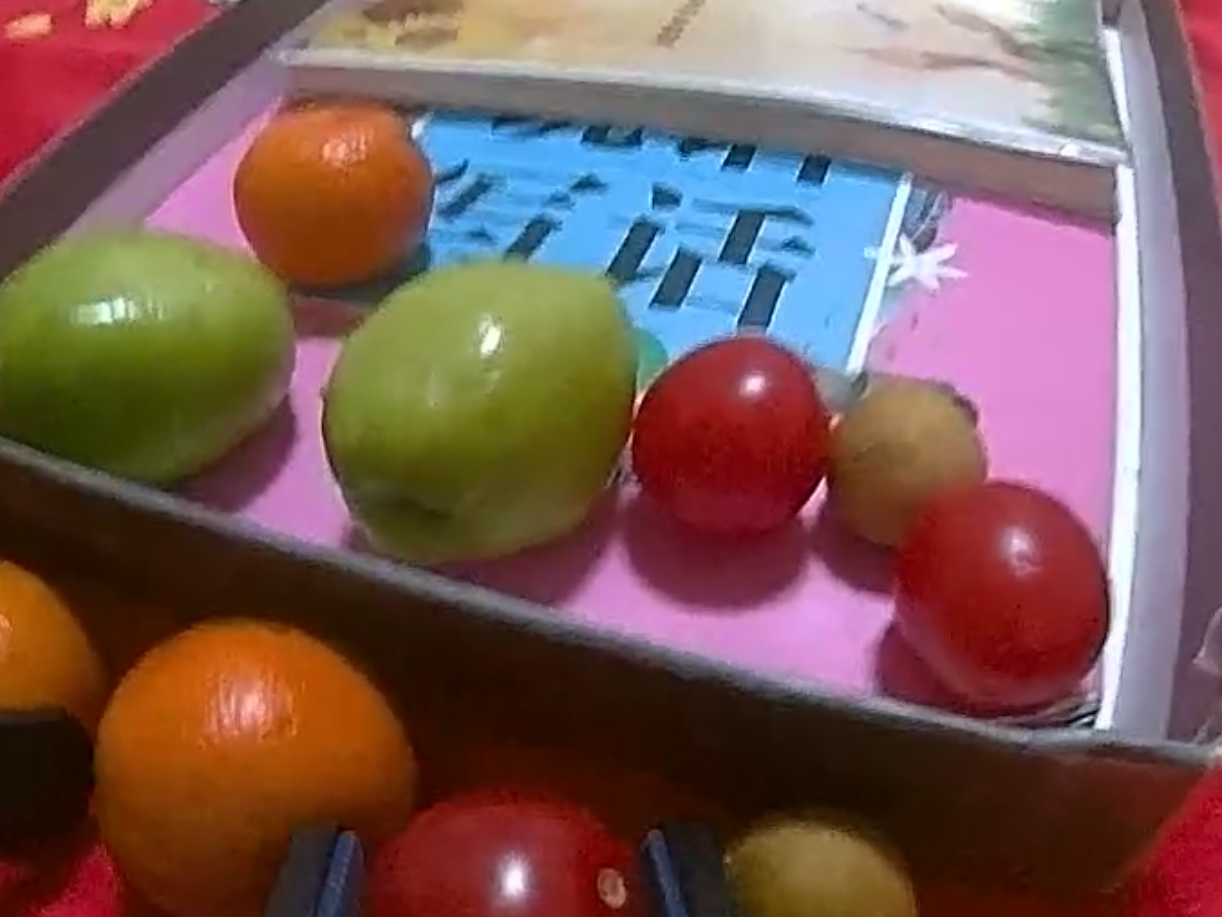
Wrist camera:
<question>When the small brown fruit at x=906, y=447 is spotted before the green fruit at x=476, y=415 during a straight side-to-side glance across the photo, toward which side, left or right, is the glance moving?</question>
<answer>left</answer>
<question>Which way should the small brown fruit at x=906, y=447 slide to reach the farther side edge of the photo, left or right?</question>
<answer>left</answer>
